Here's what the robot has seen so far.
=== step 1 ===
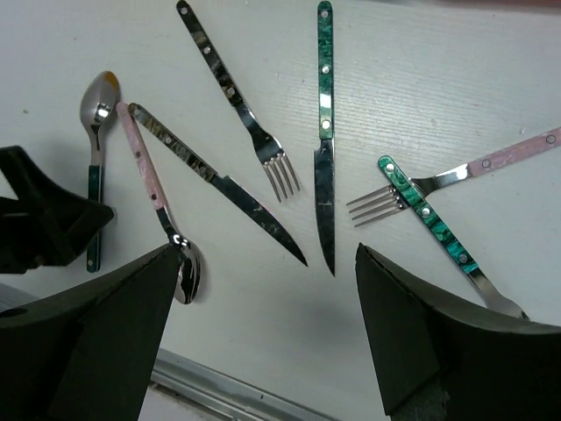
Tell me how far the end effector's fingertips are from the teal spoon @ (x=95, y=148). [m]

0.290

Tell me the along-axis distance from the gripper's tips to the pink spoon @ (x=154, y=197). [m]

0.148

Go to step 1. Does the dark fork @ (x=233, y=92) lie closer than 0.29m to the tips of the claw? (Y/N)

Y

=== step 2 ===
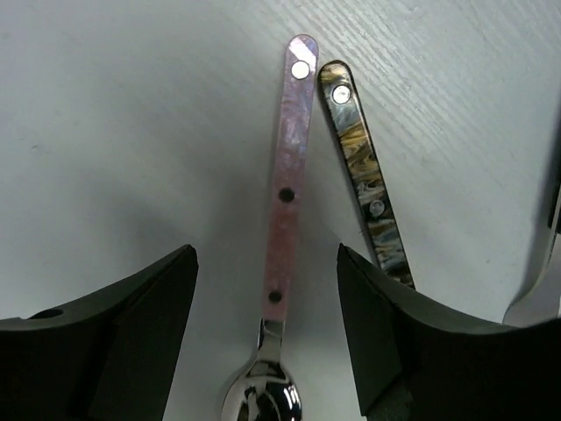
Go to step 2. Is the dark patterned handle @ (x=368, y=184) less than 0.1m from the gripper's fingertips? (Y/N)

Y

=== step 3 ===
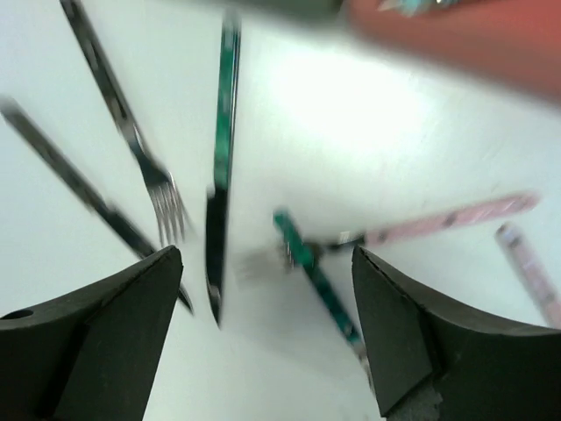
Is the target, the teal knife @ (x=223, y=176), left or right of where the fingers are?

left

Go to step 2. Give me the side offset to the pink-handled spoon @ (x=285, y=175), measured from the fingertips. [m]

right: 0.008

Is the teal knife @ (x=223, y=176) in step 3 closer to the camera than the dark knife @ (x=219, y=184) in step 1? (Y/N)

Y

